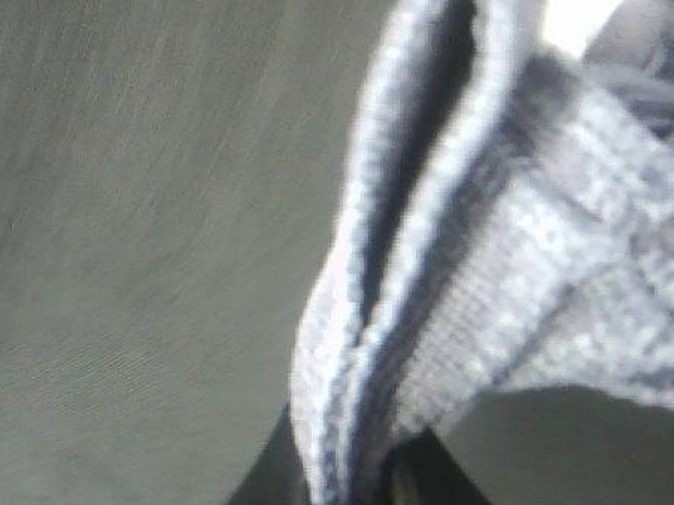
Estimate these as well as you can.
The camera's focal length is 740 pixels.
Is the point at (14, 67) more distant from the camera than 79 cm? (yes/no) no
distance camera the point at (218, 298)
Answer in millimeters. I'd estimate 358 mm.
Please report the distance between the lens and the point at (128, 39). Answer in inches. Close to 15.1 in.
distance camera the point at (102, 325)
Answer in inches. Maybe 14.9 in.
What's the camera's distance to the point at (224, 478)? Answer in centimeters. Depth: 34.4 cm.
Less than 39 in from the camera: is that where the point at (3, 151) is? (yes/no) yes
